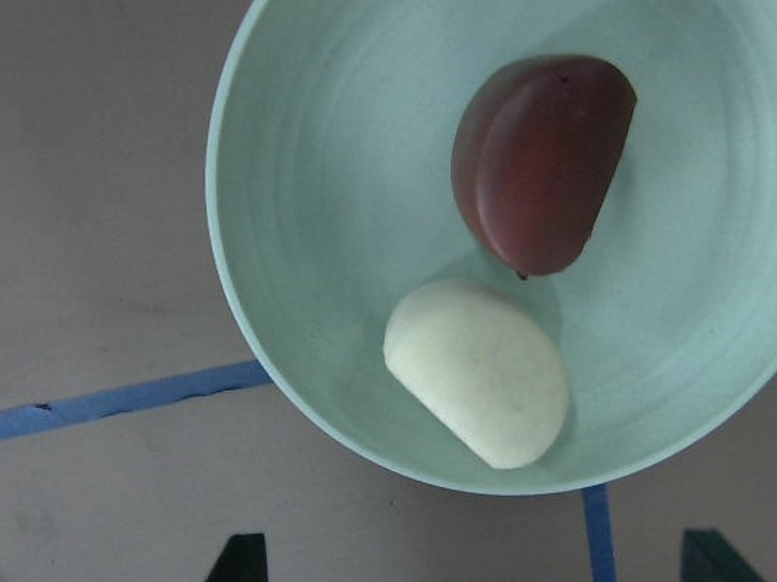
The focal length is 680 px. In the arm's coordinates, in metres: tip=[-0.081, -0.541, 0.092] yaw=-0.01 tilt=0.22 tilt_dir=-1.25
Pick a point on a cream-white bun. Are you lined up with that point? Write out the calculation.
Cream-white bun: pixel (479, 370)
Where the gripper would land: (444, 439)
Gap right in the picture ≈ 0.010 m
Gap up in the picture ≈ 0.024 m
Picture right, in the arm's axes = (cos(yaw), sin(yaw)) = (cos(-0.01), sin(-0.01)) = (1.000, -0.010)
Picture up, in the arm's axes = (-sin(yaw), cos(yaw)) = (0.010, 1.000)
Move = gap right * picture right + gap up * picture up = 0.010 * (1.000, -0.010) + 0.024 * (0.010, 1.000) = (0.010, 0.024) m
Target = tip + move = (-0.081, -0.541) + (0.010, 0.024) = (-0.071, -0.517) m
Distance to move = sqrt(0.010^2 + 0.024^2) = 0.026 m
Lined up (within 0.02 m)? 0.026 >= 0.02, so no
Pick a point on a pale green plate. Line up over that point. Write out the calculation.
Pale green plate: pixel (327, 171)
Where the gripper would land: (444, 439)
Gap right in the picture ≈ -0.034 m
Gap up in the picture ≈ 0.080 m
Picture right, in the arm's axes = (cos(yaw), sin(yaw)) = (cos(-0.01), sin(-0.01)) = (1.000, -0.010)
Picture up, in the arm's axes = (-sin(yaw), cos(yaw)) = (0.010, 1.000)
Move = gap right * picture right + gap up * picture up = -0.034 * (1.000, -0.010) + 0.080 * (0.010, 1.000) = (-0.033, 0.080) m
Target = tip + move = (-0.081, -0.541) + (-0.033, 0.080) = (-0.114, -0.461) m
Distance to move = sqrt((-0.033)^2 + 0.080^2) = 0.087 m
Lined up to begin with (within 0.02 m)? 0.087 >= 0.02, so no
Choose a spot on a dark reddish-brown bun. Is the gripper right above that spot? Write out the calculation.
Dark reddish-brown bun: pixel (537, 161)
Where the gripper would land: (444, 439)
Gap right in the picture ≈ 0.024 m
Gap up in the picture ≈ 0.085 m
Picture right, in the arm's axes = (cos(yaw), sin(yaw)) = (cos(-0.01), sin(-0.01)) = (1.000, -0.010)
Picture up, in the arm's axes = (-sin(yaw), cos(yaw)) = (0.010, 1.000)
Move = gap right * picture right + gap up * picture up = 0.024 * (1.000, -0.010) + 0.085 * (0.010, 1.000) = (0.025, 0.085) m
Target = tip + move = (-0.081, -0.541) + (0.025, 0.085) = (-0.056, -0.456) m
Distance to move = sqrt(0.025^2 + 0.085^2) = 0.089 m
Lined up (within 0.02 m)? 0.089 >= 0.02, so no
